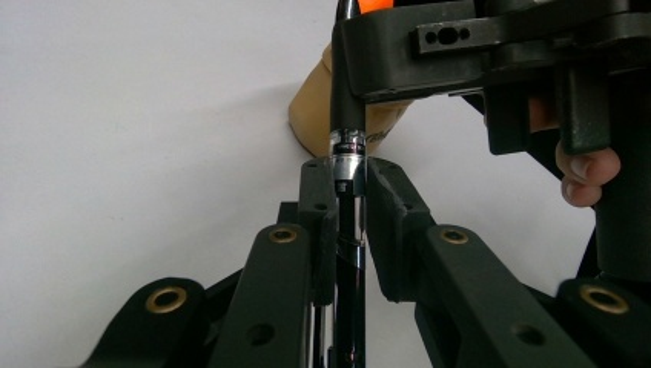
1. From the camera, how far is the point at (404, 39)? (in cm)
8.1 centimeters
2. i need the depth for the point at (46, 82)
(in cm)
19.2 centimeters
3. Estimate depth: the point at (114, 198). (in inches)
6.6 inches
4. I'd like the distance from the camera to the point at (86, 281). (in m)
0.141 meters
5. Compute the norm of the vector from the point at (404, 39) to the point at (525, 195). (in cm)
33.1 centimeters
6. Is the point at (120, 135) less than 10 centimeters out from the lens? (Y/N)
N
